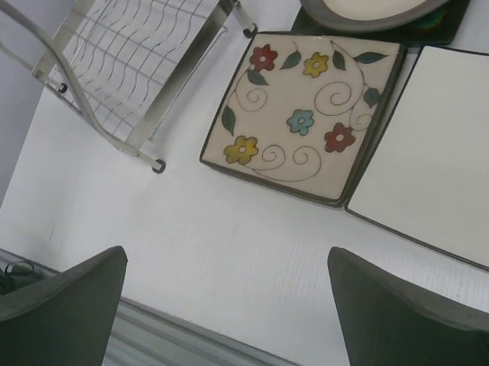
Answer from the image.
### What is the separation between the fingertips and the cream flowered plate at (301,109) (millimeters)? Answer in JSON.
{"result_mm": 353}

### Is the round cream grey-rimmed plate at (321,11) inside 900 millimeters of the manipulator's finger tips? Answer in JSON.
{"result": true}

